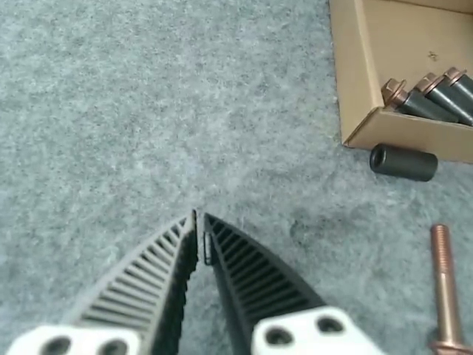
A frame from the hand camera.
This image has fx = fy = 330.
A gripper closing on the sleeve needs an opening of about 0.7 in.
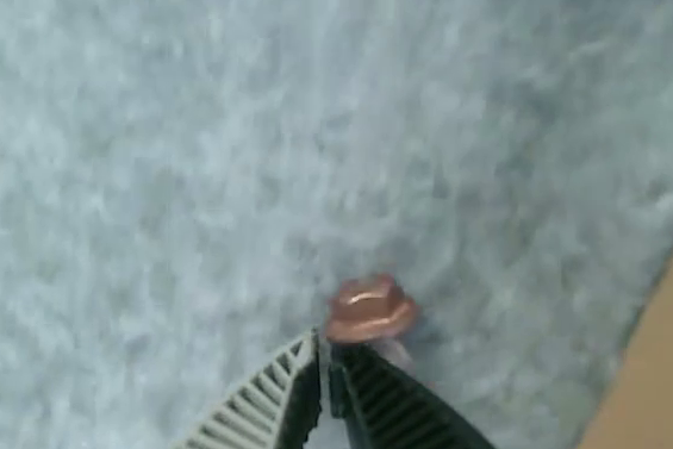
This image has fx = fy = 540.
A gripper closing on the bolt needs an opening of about 0.7 in.
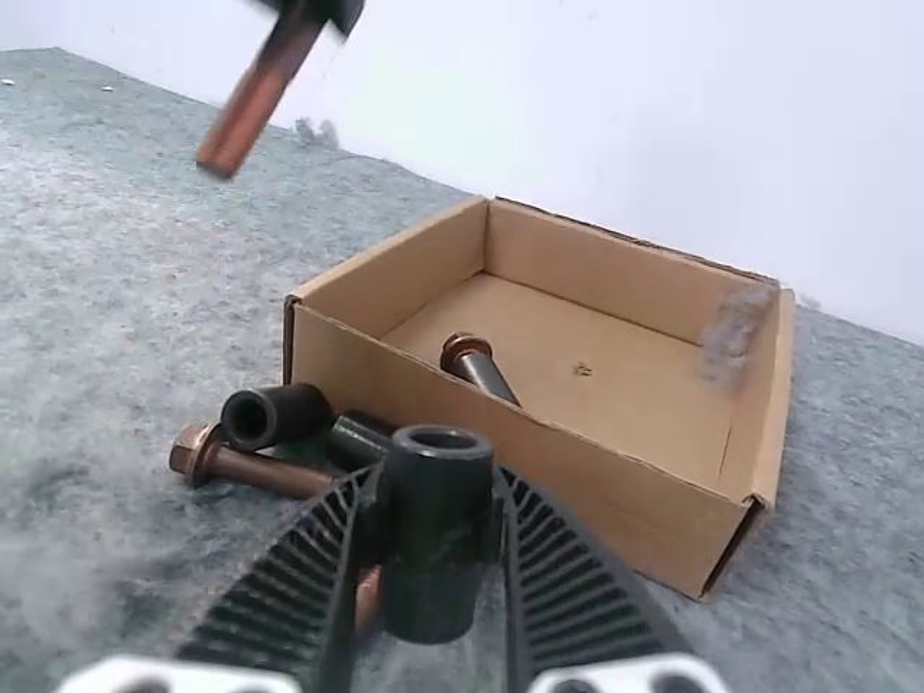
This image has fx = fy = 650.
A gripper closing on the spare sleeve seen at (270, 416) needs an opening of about 0.7 in.
